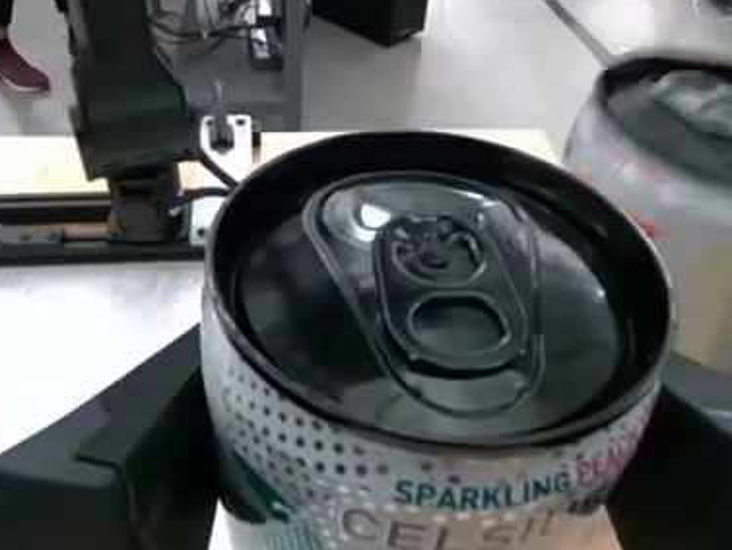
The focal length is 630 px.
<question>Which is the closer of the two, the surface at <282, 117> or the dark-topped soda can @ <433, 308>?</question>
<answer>The dark-topped soda can @ <433, 308> sits closer.</answer>
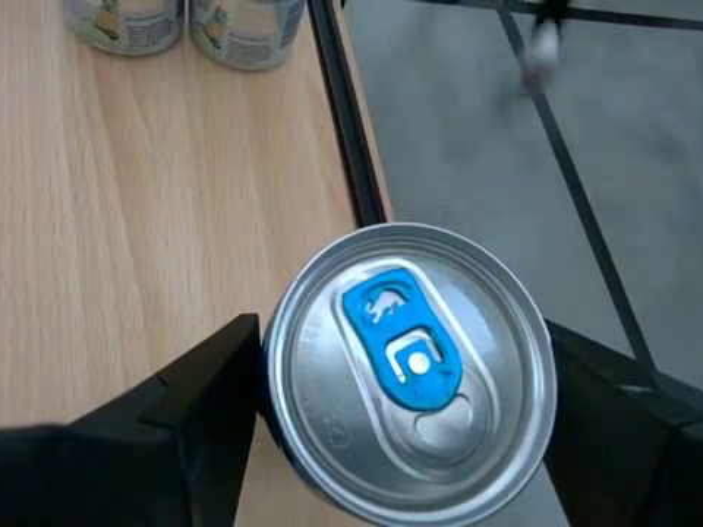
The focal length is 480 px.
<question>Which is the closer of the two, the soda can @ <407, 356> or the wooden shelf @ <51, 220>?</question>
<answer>The soda can sits closer.</answer>
